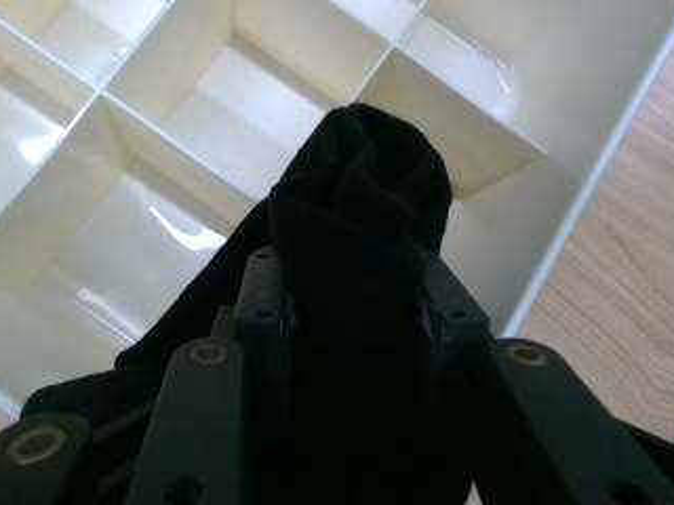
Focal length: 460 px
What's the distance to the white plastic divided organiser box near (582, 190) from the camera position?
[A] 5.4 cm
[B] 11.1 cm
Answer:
[B]
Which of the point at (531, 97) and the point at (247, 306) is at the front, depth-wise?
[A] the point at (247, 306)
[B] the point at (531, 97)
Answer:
[A]
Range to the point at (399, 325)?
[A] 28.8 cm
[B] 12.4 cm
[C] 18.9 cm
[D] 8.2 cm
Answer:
[D]
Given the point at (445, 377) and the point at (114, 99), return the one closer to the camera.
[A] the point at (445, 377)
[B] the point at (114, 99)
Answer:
[A]
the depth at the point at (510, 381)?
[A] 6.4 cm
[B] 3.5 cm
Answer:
[A]
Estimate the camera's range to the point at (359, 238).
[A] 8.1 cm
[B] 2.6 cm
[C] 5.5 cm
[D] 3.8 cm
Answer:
[A]
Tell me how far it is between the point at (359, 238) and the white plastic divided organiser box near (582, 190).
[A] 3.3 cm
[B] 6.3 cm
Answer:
[B]
